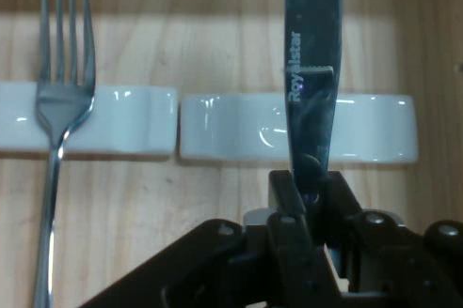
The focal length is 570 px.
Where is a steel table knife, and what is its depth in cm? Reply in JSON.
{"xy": [310, 35], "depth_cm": 17.1}
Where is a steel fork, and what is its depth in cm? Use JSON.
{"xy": [61, 110], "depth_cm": 26.7}
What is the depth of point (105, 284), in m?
0.265
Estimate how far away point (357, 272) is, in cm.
13.5
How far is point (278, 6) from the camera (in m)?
0.290
